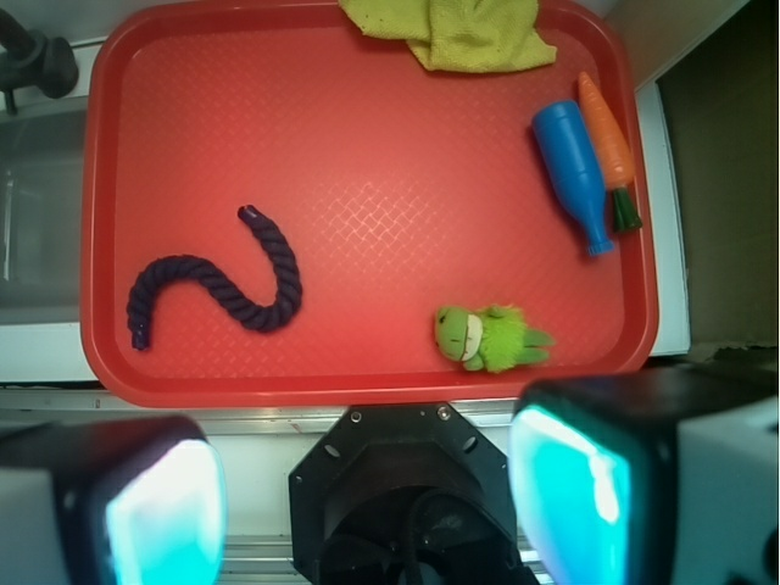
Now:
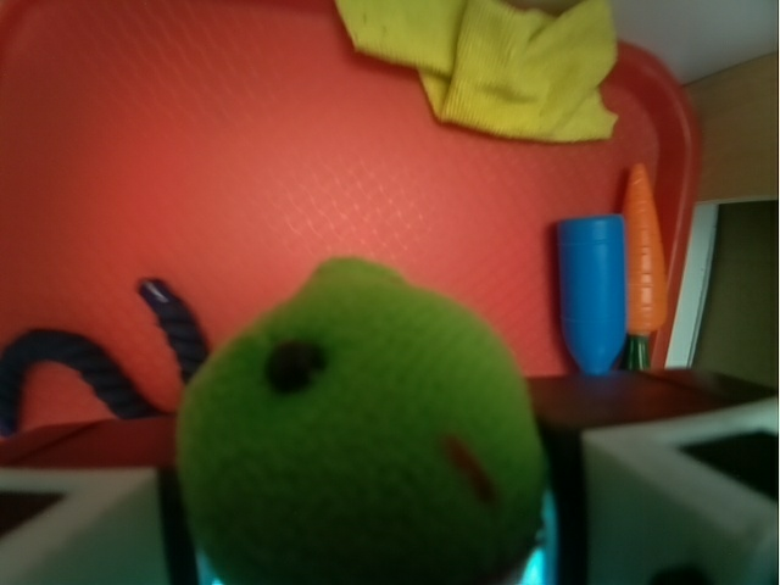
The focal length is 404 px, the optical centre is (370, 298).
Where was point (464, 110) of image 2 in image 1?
[444, 57]
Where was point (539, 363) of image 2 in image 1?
[547, 231]
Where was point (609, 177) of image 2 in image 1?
[564, 88]
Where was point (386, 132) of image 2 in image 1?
[394, 87]
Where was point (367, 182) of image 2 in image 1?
[387, 121]
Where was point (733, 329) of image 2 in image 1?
[701, 175]
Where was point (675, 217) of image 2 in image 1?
[620, 99]
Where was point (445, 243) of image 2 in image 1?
[452, 153]
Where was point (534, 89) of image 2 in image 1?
[489, 36]
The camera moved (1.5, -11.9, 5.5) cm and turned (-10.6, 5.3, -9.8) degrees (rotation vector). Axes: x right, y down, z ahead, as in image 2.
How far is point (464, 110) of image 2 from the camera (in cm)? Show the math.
Match in image 1: (444, 57)
Lens distortion: small
With the camera's turn undone = (444, 57) rotated by (10.6, -5.3, 9.8) degrees = (465, -36)
Parallax in y = -36 - 110 = -146 px
Pixels from centre = -36 - 298 = -334 px
Depth = (focal length * move down - pixels from centre * move ahead) / parallax = (404 * (-11.9) - (-334) * 5.5) / (-146) = (-4807.6 - (-1837)) / (-146) = -2970.6 / (-146) = 20.3 cm
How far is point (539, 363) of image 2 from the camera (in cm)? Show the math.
Match in image 1: (547, 231)
Lens distortion: small
With the camera's turn undone = (547, 231) rotated by (10.6, -5.3, 9.8) degrees = (526, 184)
Parallax in y = 184 - 363 = -179 px
Pixels from centre = 184 - 298 = -114 px
Depth = (focal length * move down - pixels from centre * move ahead) / parallax = (404 * (-11.9) - (-114) * 5.5) / (-179) = (-4807.6 - (-627)) / (-179) = -4180.6 / (-179) = 23.4 cm
